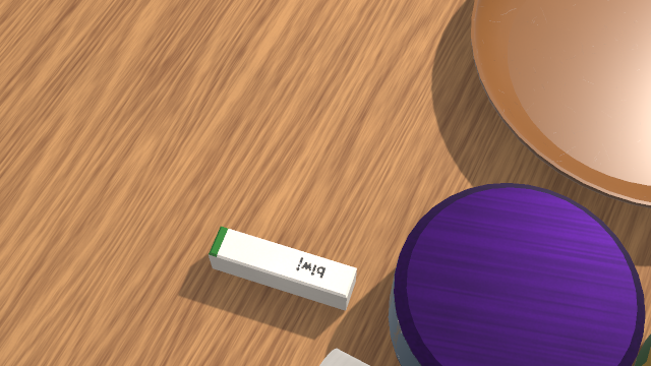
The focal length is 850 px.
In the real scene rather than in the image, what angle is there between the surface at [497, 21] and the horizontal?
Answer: 32 degrees
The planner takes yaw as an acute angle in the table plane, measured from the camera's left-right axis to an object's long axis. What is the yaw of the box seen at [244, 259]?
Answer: 18 degrees
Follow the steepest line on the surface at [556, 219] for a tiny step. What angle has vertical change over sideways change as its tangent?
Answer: 0 degrees
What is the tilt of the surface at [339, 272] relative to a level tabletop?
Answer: 0 degrees
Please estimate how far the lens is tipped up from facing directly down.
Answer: 28 degrees
